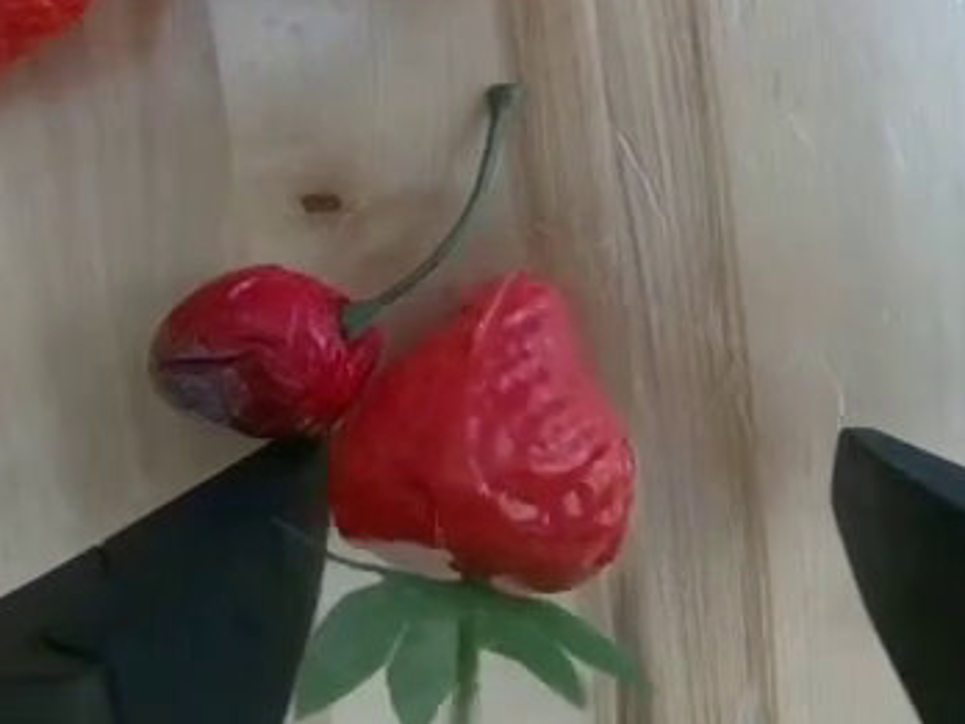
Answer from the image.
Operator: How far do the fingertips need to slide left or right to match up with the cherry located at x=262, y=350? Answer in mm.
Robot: 37 millimeters to the left
